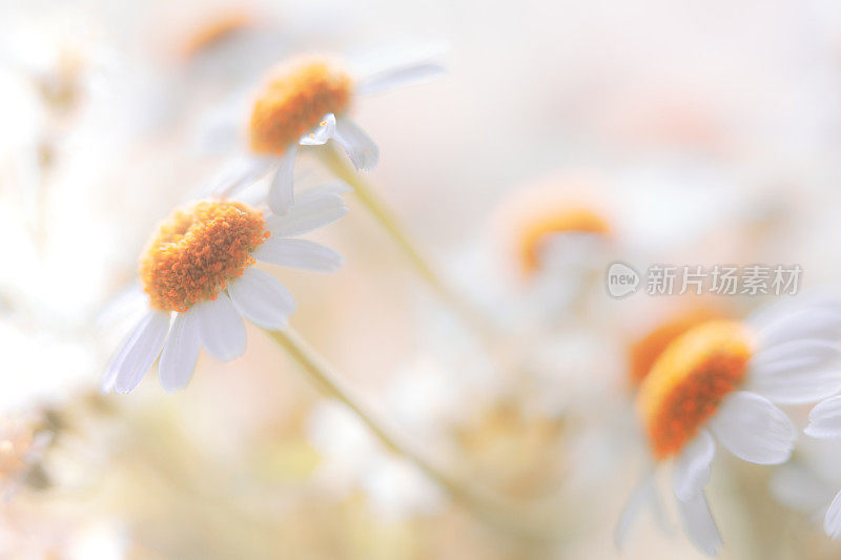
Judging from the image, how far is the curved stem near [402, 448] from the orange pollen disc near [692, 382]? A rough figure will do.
Around 0.02 m.

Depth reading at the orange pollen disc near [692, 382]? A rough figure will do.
Around 0.10 m.

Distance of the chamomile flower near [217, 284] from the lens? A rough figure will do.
Around 0.10 m.

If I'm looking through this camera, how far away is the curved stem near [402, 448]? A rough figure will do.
Around 0.10 m.

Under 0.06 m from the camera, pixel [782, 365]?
No.

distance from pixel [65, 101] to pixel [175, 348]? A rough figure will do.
Around 0.04 m.

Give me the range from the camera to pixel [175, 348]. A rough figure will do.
Around 0.09 m.

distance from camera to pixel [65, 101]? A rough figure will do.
Around 0.12 m.

